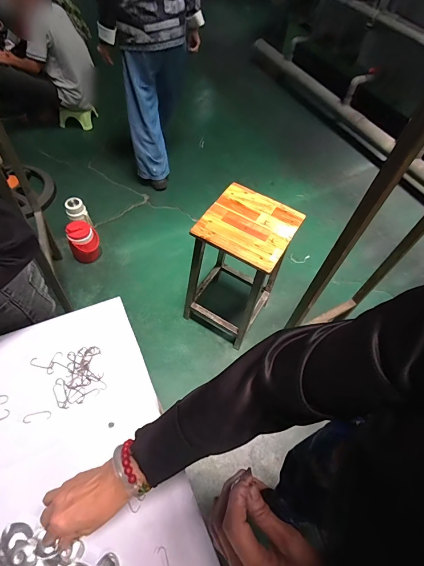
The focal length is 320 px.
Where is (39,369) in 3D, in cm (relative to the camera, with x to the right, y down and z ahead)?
(-31.0, 15.6, 57.4)

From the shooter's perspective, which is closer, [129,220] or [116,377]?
[116,377]

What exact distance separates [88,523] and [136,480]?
0.077 m

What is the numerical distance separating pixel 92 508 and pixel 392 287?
5.748 ft

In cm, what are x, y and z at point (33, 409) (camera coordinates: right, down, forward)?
(-30.1, 21.3, 53.8)

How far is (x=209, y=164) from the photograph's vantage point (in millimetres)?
1928

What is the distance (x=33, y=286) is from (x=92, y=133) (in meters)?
1.997

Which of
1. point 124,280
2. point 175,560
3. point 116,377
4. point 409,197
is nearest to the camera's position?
point 175,560

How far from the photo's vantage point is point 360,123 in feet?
7.750

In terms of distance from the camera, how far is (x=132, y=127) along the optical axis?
68.02 inches

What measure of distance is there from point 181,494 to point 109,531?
0.109 meters

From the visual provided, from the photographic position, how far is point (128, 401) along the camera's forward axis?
55.7 centimetres

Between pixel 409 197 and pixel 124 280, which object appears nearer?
pixel 124 280

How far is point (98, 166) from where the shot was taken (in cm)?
204.3

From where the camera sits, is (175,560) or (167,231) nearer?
(175,560)

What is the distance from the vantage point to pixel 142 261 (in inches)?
65.41

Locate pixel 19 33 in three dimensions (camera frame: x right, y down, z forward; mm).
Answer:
(-1254, -1626, 2077)

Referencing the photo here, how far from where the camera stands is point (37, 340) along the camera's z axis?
60.3cm

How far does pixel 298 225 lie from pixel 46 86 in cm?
196.6

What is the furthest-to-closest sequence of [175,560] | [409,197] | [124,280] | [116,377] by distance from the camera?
[409,197], [124,280], [116,377], [175,560]

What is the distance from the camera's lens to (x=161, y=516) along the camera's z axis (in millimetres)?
472

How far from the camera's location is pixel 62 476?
48.8 cm

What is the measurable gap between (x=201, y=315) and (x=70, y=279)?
68.4 centimetres
